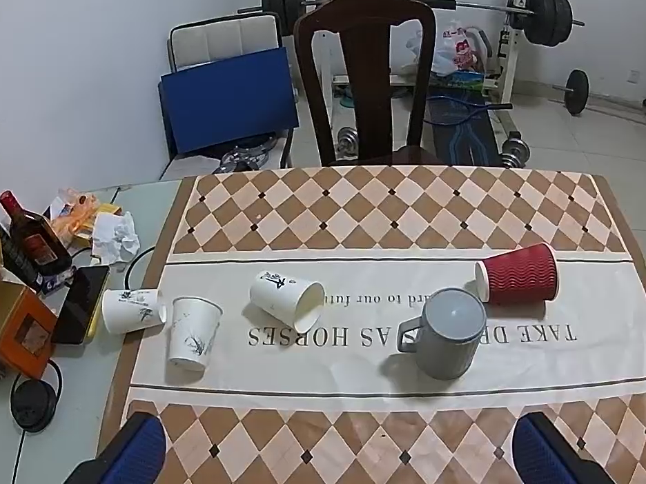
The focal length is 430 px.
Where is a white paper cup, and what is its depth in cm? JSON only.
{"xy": [286, 298], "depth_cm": 55.3}
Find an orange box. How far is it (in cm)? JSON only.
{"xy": [12, 331], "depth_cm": 50.0}
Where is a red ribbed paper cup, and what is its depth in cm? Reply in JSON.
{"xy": [518, 275], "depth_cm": 54.6}
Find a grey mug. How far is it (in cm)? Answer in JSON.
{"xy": [446, 333], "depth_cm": 46.8}
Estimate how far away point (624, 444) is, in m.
0.45
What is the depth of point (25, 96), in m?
0.60
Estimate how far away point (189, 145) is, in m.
1.33
